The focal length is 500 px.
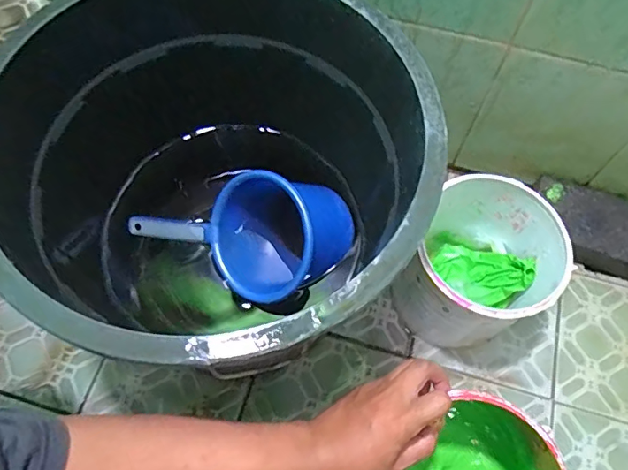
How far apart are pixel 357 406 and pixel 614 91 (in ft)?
1.659

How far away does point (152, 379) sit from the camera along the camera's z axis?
687mm

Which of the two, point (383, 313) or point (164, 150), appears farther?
point (383, 313)

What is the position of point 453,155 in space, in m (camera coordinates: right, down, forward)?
(0.223, -0.128, 0.796)

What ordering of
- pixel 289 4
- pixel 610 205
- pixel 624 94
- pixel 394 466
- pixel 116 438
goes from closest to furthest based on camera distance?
pixel 116 438 → pixel 394 466 → pixel 289 4 → pixel 624 94 → pixel 610 205

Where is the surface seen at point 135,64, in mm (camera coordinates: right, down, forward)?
(-195, -188, 546)

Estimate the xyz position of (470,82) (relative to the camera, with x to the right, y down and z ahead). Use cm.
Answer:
(21.3, -20.8, 68.1)

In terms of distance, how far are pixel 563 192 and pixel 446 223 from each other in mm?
188

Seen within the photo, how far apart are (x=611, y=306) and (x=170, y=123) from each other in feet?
2.276

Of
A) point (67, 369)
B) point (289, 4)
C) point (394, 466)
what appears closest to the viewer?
point (394, 466)

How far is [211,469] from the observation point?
0.389 metres

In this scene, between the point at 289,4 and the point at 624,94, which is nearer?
the point at 289,4

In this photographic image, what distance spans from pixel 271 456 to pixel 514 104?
55.0 cm

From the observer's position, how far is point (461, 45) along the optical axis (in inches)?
24.89

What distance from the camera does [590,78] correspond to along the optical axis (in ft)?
2.018

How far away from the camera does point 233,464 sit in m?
0.397

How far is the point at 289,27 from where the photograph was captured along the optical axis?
557mm

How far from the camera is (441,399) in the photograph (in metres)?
0.418

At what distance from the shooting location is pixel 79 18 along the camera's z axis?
1.553 feet

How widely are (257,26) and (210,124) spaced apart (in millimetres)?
149

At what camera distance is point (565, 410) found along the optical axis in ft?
2.252

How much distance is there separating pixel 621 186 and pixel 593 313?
19.9 cm

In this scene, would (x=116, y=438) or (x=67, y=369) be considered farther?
(x=67, y=369)
